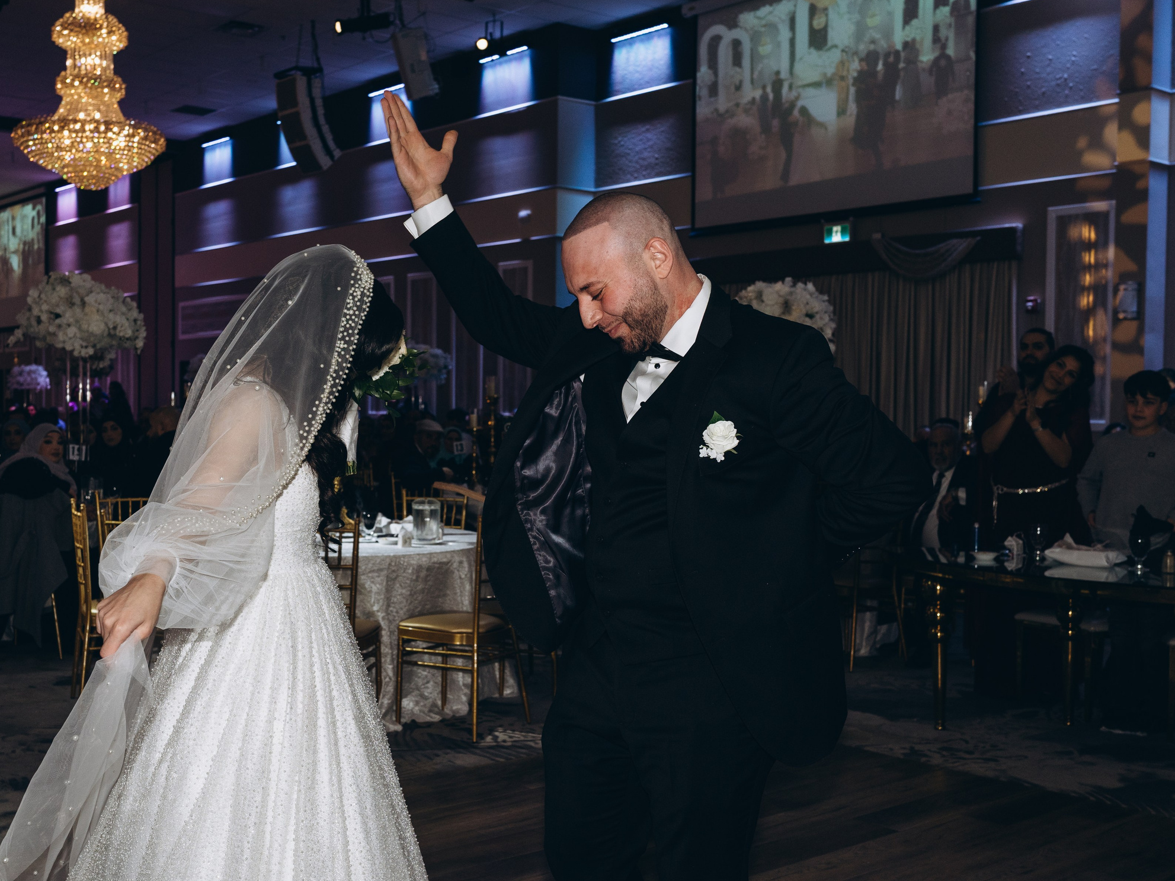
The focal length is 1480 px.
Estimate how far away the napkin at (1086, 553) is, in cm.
612.0
